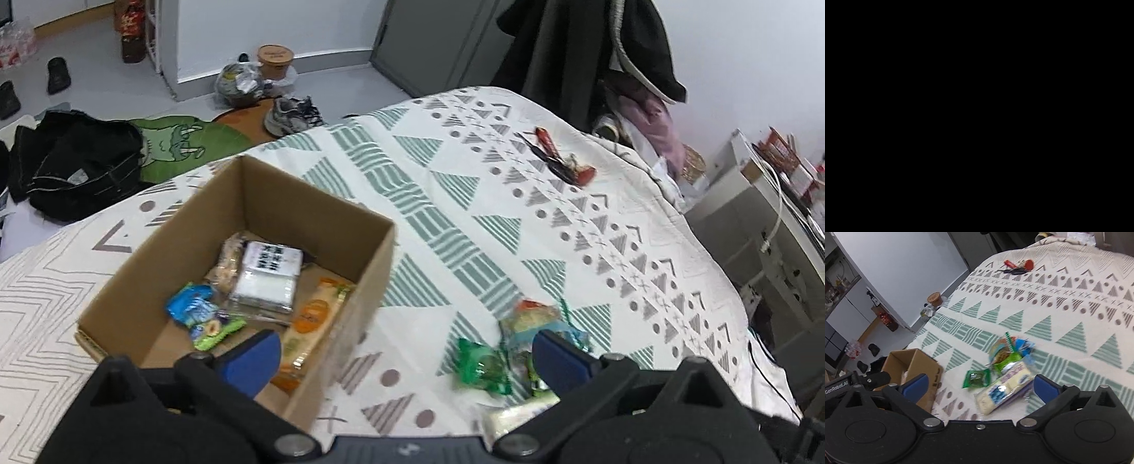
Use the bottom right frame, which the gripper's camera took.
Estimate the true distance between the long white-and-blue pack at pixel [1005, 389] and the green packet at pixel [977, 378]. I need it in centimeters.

7.7

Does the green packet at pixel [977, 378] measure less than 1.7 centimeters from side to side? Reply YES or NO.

NO.

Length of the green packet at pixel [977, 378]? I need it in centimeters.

5.7

